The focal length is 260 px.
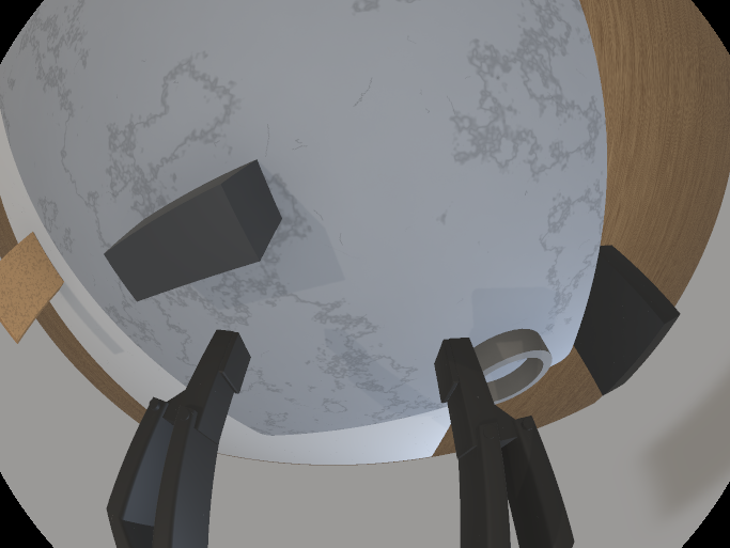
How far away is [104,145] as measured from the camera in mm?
85

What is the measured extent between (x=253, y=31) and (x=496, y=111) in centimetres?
11.5

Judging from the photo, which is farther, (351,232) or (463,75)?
(351,232)

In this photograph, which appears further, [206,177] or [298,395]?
[298,395]

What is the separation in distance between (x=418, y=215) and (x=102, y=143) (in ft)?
0.635

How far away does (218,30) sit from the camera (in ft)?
0.216

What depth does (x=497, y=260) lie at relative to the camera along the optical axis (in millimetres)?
146

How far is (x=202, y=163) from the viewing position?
0.341 ft

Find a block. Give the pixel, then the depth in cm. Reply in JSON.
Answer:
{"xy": [199, 234], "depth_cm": 8.5}

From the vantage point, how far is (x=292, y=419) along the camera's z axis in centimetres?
27.1

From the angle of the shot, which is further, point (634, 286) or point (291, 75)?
point (634, 286)

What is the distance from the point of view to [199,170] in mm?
105

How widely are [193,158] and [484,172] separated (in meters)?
0.145

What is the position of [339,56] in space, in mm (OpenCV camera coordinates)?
(-11, -90, 81)

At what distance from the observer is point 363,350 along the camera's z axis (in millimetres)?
190

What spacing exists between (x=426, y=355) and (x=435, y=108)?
6.79 inches

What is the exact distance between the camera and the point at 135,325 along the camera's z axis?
0.172 m

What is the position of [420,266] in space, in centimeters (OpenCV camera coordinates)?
(3.2, -0.4, 14.6)
